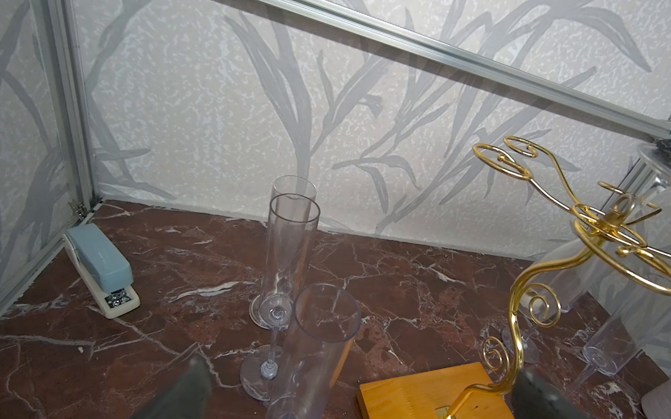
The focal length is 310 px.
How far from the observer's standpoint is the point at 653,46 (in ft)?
1.953

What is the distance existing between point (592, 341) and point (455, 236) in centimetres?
40.7

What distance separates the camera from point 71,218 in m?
0.613

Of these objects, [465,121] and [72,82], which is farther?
[465,121]

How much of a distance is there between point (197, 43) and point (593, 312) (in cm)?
97.6

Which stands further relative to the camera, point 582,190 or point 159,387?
point 582,190

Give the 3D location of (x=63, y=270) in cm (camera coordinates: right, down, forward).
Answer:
(-38.2, 8.1, 47.1)

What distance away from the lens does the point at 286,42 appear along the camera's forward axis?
1.781ft

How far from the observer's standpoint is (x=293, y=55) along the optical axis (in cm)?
55.4

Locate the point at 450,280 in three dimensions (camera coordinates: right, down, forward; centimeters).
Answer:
(25.2, 14.5, 66.3)

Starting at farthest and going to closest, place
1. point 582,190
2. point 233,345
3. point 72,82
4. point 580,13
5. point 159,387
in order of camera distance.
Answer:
point 582,190, point 580,13, point 72,82, point 233,345, point 159,387

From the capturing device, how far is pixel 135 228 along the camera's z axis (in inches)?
22.48

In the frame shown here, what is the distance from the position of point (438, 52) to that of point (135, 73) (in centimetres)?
51.3

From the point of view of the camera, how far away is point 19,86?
0.465m

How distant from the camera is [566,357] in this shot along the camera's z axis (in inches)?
22.15

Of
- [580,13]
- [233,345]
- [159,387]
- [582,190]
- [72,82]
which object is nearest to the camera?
[159,387]

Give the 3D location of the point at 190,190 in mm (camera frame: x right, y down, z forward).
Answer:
(-294, -36, 666)

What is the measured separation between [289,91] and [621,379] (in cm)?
80.2

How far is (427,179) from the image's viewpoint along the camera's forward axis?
2.331 feet

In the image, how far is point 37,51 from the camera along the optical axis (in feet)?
1.582

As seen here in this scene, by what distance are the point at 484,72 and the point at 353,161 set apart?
0.969 ft

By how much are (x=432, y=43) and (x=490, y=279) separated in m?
0.495
